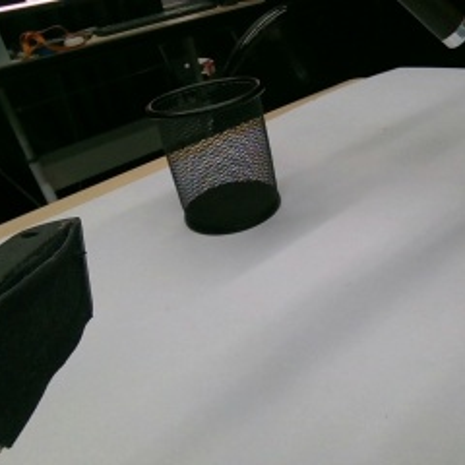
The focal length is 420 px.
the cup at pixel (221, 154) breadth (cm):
8
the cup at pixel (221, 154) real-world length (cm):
12
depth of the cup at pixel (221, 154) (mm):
302
